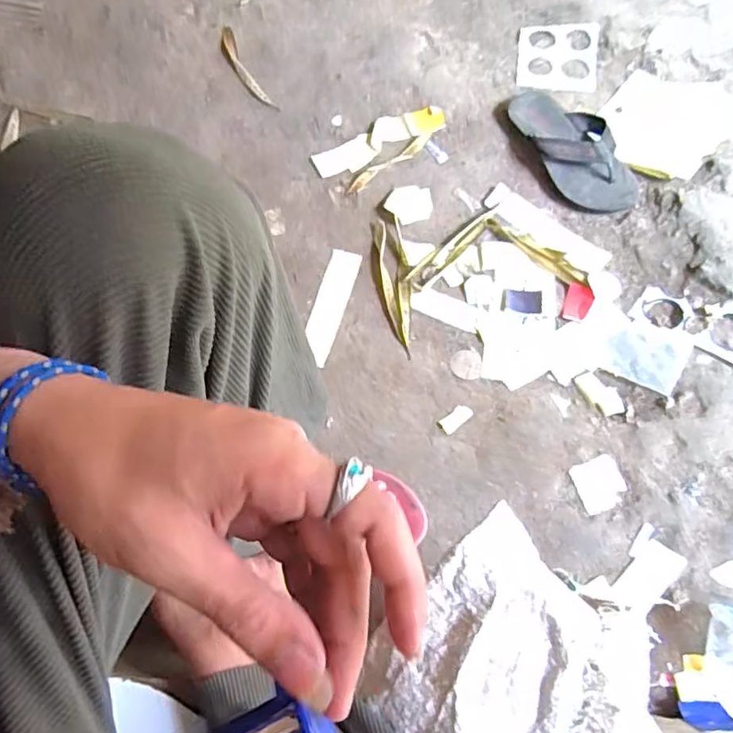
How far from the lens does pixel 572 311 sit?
2.735ft

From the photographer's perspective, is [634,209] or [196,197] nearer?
[196,197]

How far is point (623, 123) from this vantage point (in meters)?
0.932

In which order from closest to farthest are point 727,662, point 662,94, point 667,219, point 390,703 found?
point 390,703
point 727,662
point 667,219
point 662,94

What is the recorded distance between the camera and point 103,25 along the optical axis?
39.89 inches

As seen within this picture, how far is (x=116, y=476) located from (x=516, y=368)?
67.9cm

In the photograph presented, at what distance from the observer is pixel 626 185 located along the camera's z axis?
879mm

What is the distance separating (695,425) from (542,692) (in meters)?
0.442

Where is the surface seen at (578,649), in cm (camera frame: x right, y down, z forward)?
(16.8, 22.4, 43.6)

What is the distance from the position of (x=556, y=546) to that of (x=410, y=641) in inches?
21.07

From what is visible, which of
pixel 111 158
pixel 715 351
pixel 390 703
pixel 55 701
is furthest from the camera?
pixel 715 351

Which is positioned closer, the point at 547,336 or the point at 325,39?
the point at 547,336

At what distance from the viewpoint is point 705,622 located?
0.613m

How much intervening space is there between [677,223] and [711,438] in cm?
33.5

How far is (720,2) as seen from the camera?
1.016 meters

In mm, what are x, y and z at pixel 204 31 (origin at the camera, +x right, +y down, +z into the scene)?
(-279, -581, 1047)

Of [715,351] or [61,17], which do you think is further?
[61,17]

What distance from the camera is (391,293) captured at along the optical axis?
33.56 inches

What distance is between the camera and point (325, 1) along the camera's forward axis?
1.074m

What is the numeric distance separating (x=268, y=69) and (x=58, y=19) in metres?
0.367

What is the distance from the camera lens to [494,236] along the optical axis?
88.4cm

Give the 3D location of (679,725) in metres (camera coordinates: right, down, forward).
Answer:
(0.320, 0.368, 0.555)

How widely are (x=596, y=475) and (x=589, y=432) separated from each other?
0.059 meters
